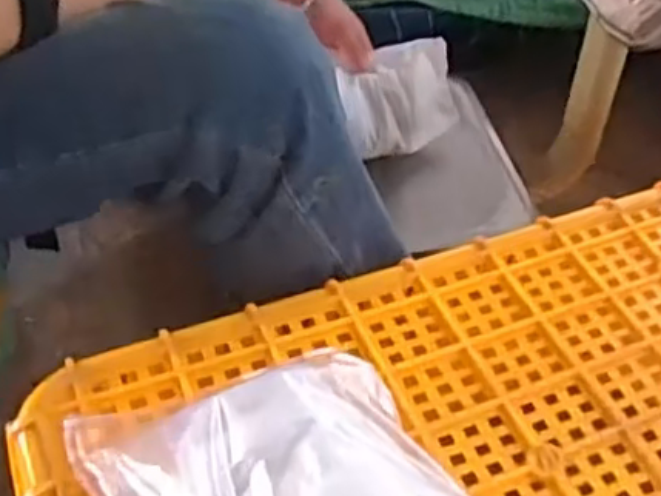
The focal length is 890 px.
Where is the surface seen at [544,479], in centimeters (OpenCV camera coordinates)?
(11.7, 12.5, 48.0)

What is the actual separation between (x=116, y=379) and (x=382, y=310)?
0.163 meters

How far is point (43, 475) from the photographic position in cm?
47.1

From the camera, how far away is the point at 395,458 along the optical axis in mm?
403

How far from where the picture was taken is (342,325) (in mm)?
545

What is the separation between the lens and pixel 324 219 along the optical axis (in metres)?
0.546

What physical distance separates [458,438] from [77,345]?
1.655ft

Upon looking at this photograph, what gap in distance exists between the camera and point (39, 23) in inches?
20.74

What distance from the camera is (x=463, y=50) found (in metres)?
1.112

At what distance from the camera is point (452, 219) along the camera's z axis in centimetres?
92.8

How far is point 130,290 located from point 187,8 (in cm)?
45.8

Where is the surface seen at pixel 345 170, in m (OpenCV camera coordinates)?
(0.011, -0.048, 0.546)

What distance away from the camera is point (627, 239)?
1.986ft

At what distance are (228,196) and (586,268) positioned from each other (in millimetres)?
242

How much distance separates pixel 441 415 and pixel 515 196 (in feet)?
1.517

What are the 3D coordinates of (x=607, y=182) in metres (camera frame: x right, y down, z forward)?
(0.346, -0.081, 1.086)

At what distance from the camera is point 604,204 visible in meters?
0.623

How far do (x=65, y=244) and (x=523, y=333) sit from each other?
1.551ft
